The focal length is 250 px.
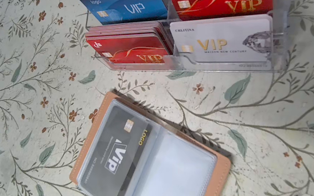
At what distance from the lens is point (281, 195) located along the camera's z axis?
203 mm

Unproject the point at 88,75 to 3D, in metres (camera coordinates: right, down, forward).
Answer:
(-0.088, -0.028, 0.323)

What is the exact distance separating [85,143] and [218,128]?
0.156 m

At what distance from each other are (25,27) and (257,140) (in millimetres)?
384

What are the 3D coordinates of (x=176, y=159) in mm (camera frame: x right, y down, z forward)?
(19, 54, 238)

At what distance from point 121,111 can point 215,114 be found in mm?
102

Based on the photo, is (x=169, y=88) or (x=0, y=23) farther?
(x=0, y=23)

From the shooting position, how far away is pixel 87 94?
318 mm

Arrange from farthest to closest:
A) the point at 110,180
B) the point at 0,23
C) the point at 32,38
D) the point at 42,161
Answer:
1. the point at 0,23
2. the point at 32,38
3. the point at 42,161
4. the point at 110,180

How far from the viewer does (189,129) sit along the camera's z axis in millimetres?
250

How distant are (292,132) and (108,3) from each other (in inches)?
8.09

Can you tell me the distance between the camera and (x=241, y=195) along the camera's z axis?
0.715ft

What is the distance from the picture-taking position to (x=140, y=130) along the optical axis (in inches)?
10.21

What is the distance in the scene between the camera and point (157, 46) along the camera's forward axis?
0.782 feet

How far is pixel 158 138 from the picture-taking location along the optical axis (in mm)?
250

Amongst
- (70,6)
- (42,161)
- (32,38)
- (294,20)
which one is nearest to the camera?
(294,20)

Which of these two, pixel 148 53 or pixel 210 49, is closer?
pixel 210 49

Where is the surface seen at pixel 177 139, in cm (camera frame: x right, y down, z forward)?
(2.0, 3.6, 24.1)

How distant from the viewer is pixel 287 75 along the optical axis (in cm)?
21.4

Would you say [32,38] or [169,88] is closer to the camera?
[169,88]

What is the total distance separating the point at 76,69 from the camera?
0.335 m

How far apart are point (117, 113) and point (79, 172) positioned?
3.08 inches

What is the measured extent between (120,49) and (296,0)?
182 mm
